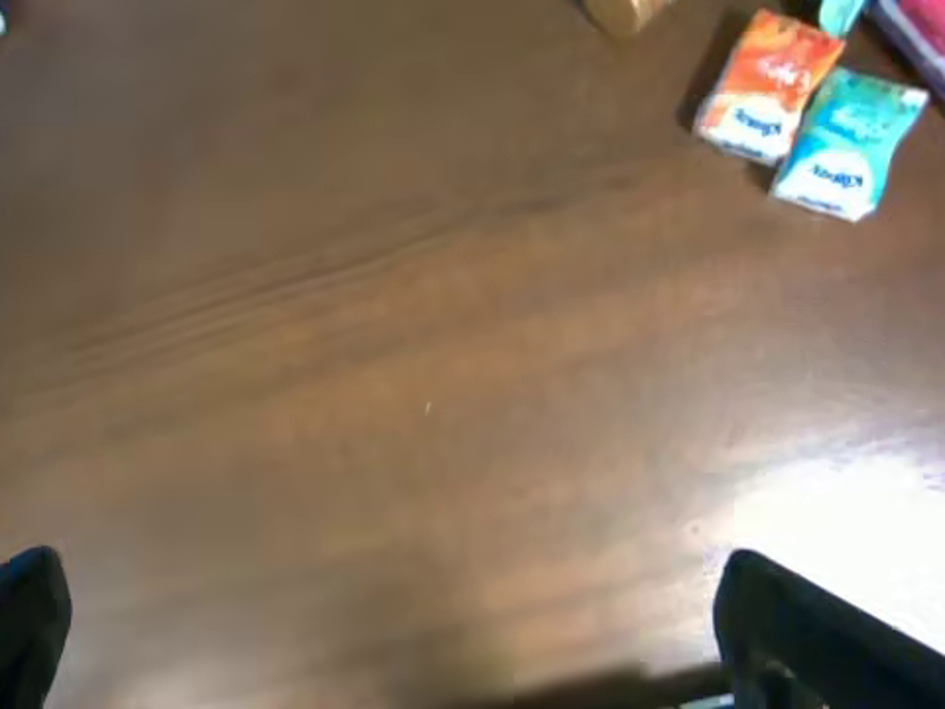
From the wrist camera view, is the teal packet at (867,109) on the gripper's left side? Answer yes or no. Answer: no
By how much should the gripper move forward to bring its tips level with the teal packet at (867,109) (inches)? No need to be exact. Spell it out. Answer: thirteen inches
Up or down in the image to point at the teal packet at (867,109)? Answer: up
